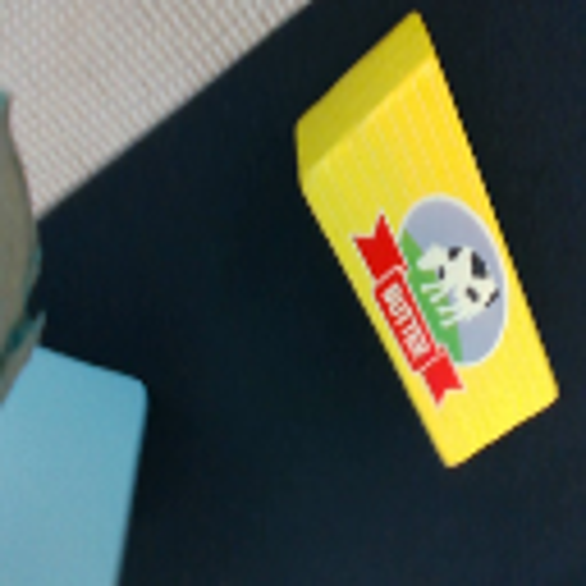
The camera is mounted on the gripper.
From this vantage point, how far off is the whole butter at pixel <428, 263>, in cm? It's roughly 14.5 centimeters from the lens.
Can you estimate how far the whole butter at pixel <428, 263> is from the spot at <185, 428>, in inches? Around 3.8 inches.
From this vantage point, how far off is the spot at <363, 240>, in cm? I'd estimate 14.1 centimeters.
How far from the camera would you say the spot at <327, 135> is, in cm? The depth is 13.4 centimeters.
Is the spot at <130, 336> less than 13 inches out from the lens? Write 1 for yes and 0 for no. 1
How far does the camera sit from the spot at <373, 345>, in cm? The spot at <373, 345> sits about 18.4 centimeters away.
